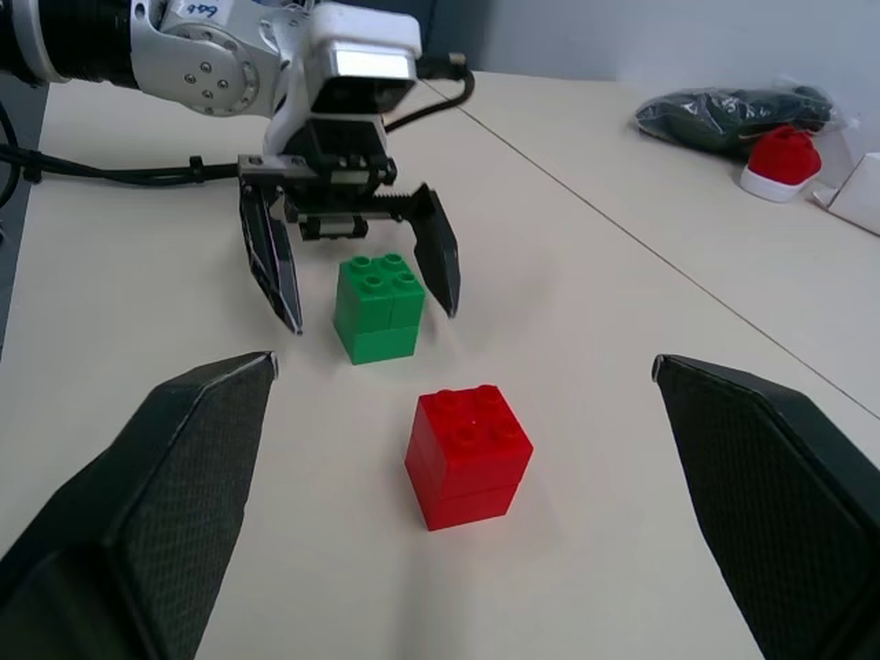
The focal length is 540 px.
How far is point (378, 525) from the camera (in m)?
0.184
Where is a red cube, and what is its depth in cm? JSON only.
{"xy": [468, 454], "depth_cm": 16.7}
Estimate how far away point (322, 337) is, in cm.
25.5
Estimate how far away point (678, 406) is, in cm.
9.3
